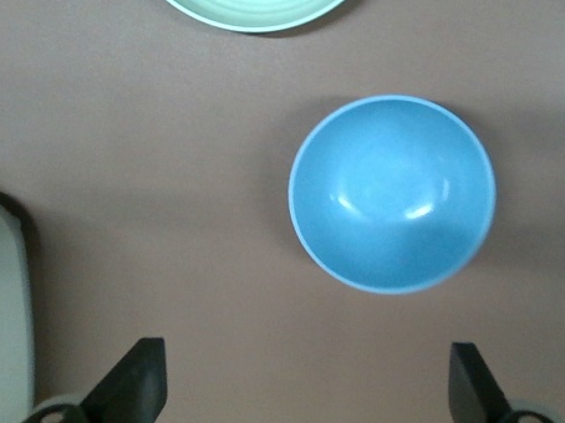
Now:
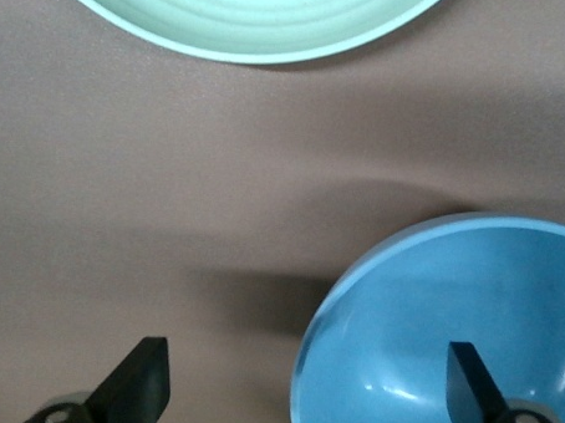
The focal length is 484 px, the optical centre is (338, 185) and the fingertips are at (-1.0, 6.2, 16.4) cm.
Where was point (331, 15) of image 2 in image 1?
[302, 4]
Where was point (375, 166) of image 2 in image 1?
[330, 86]
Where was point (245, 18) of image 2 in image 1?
[257, 9]
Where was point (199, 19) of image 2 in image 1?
[233, 12]
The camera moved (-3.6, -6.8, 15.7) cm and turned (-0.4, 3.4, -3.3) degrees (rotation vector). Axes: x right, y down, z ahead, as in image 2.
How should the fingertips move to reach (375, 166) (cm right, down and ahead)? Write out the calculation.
Same point in image 1: (330, 86)
Lens distortion: small
Corrected for the turn = (330, 86) rotated by (0.4, -3.4, 3.3) degrees = (307, 81)
Disparity in y = 81 − 166 = -85 px
Pixels from centre = 81 − 185 = -104 px
Depth = (focal length × move down − pixels from centre × move ahead) ÷ disparity = (484 × (-6.8) − (-104) × 15.7) ÷ (-85) = (-3291.2 − (-1632.8)) ÷ (-85) = -1658.4 ÷ (-85) = 19.5 cm
Right of the camera = (x − centre x) × depth ÷ focal length = (375 − 338) × 19.5 ÷ 484 = 1.5 cm
Down from the camera = (y − centre y) × depth ÷ focal length = (166 − 185) × 19.5 ÷ 484 = -0.8 cm
Offset = (right, down, depth) − fingertips = (1.5, -0.8, 19.5) − (-1.0, 6.2, 16.4) = (2.5, -7.0, 3.1) cm
Between the fingers? no
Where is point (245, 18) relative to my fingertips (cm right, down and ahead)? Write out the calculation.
Same point in image 1: (257, 9)
Lens distortion: small
Corrected for the turn = (257, 9) rotated by (0.4, -3.4, 3.3) degrees = (237, -2)
Disparity in y = -2 − 18 = -20 px
Pixels from centre = -2 − 185 = -187 px
Depth = (focal length × move down − pixels from centre × move ahead) ÷ disparity = (484 × (-6.8) − (-187) × 15.7) ÷ (-20) = (-3291.2 − (-2935.9)) ÷ (-20) = -355.3 ÷ (-20) = 17.8 cm
Right of the camera = (x − centre x) × depth ÷ focal length = (245 − 338) × 17.8 ÷ 484 = -3.4 cm
Down from the camera = (y − centre y) × depth ÷ focal length = (18 − 185) × 17.8 ÷ 484 = -6.1 cm
Offset = (right, down, depth) − fingertips = (-3.4, -6.1, 17.8) − (-1.0, 6.2, 16.4) = (-2.4, -12.3, 1.4) cm
Between the fingers? no
